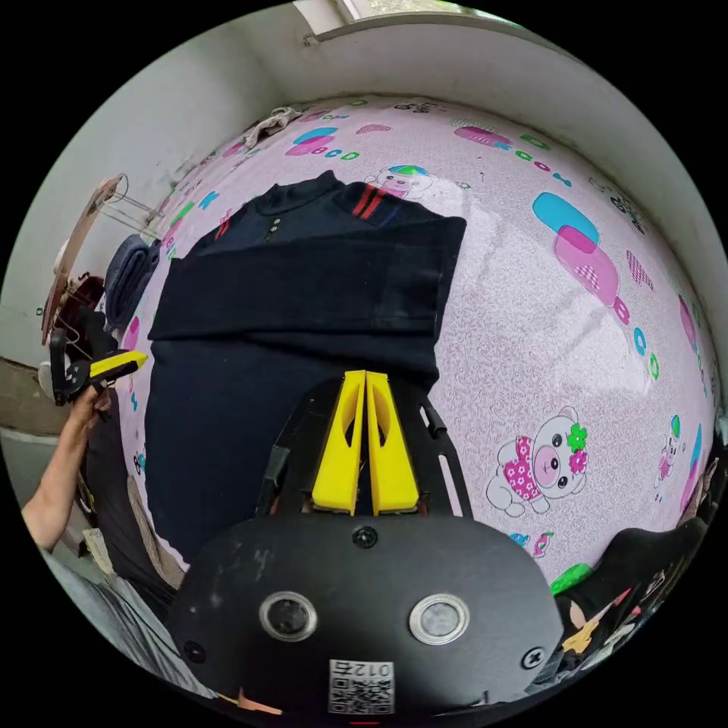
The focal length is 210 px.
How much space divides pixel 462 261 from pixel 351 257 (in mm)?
217

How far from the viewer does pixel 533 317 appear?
309 millimetres

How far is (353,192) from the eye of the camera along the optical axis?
1.356ft

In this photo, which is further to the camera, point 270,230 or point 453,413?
point 270,230

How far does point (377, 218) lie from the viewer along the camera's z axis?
0.401 metres

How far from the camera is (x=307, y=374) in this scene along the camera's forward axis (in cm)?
36.5

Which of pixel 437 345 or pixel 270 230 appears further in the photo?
pixel 270 230

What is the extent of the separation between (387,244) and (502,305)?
240mm

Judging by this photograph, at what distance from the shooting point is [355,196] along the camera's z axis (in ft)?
1.362

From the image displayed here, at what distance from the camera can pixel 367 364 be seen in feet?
1.097

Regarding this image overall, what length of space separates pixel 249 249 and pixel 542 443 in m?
0.762

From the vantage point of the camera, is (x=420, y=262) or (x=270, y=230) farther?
(x=270, y=230)

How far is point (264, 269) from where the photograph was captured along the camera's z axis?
431mm

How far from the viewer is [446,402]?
326 mm

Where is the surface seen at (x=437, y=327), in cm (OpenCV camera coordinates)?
(12.6, -7.0, 33.5)

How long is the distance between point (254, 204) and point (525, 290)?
78.1 cm

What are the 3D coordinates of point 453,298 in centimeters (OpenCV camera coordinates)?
(16.4, -12.9, 34.9)

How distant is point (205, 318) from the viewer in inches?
17.70

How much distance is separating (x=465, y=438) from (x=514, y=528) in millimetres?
203

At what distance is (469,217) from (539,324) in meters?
0.277

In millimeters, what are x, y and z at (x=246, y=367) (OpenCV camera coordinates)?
(-234, -7, 397)
